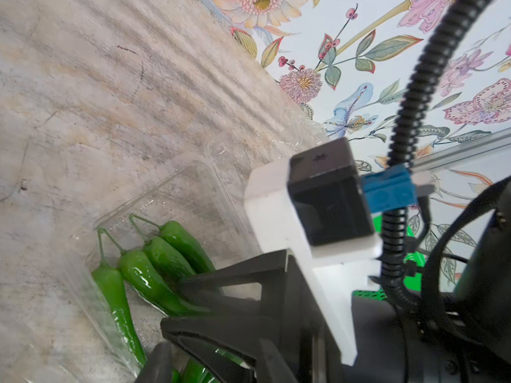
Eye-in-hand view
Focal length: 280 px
Query: Give the straight-line distance between the small green peppers at pixel (141, 272) and the tool tip.
Result: ~3.6 inches.
